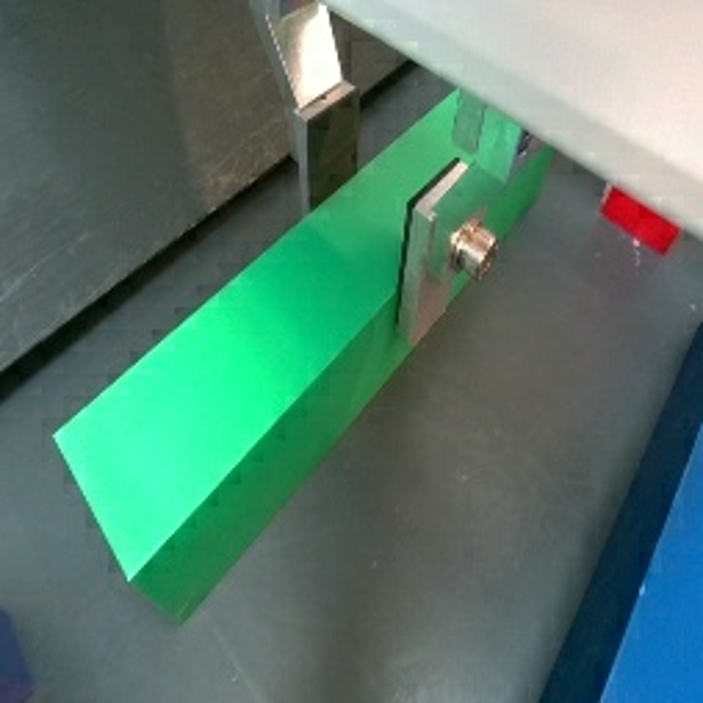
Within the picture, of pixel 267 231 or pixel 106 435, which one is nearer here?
pixel 106 435

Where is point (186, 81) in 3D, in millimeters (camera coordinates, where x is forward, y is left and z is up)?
(176, 68, 83)

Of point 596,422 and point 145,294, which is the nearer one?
point 596,422

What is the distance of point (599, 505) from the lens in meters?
0.139

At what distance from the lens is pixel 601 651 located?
9.3 cm

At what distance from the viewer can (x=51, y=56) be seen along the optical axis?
0.149 metres

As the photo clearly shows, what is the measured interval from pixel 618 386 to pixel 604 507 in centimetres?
3.9

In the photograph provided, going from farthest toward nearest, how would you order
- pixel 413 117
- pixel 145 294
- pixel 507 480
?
pixel 413 117, pixel 145 294, pixel 507 480

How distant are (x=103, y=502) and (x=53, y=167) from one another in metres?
0.098

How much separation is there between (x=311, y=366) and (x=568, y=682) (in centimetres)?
8.9

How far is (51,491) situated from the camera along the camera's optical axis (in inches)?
5.33

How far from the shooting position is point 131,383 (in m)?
0.124

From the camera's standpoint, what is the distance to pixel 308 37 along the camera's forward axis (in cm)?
13.9

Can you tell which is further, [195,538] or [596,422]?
[596,422]

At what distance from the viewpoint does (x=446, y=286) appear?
0.156 m

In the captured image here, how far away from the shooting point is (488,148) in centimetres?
11.4

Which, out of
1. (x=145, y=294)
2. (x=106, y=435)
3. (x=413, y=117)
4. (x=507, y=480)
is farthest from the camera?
(x=413, y=117)

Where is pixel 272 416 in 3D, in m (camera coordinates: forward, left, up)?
(0.123, 0.023, -0.014)

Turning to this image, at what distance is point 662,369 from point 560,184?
8.3cm

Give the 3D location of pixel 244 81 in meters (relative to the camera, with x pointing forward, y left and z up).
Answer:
(0.190, 0.047, 0.090)

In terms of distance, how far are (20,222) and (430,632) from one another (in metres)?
0.166

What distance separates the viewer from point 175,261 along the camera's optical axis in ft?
0.596

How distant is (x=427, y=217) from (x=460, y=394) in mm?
56
